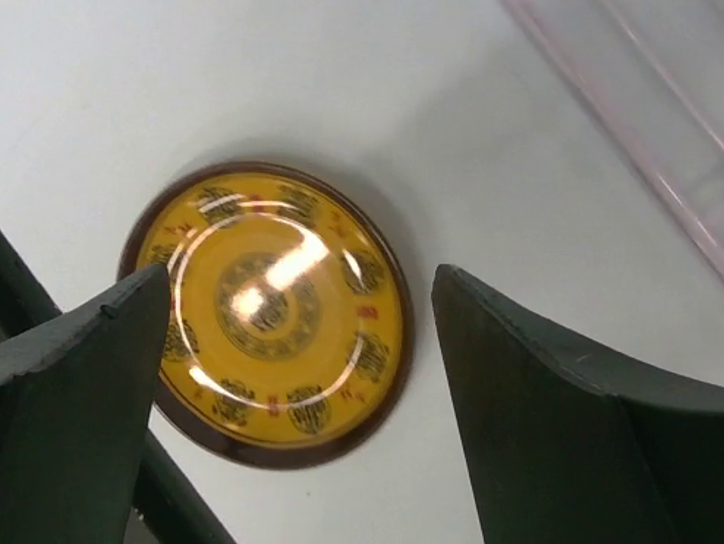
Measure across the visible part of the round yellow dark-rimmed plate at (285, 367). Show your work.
Actual span ≈ 14.9 cm
Opposite edges: (229, 163), (315, 462)
Span in pixels = √((315 − 229)² + (462 − 163)²) = 311 px
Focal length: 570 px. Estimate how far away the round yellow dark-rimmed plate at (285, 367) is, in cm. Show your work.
Depth = focal length × actual span ÷ span in pixels = 570 × 14.9 ÷ 311 = 27.3 cm
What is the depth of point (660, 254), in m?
0.227
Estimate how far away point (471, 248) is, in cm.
24.9
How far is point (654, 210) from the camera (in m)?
0.225
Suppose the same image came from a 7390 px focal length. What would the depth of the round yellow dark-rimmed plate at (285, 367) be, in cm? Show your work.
Depth = focal length × actual span ÷ span in pixels = 7390 × 14.9 ÷ 311 = 354.1 cm
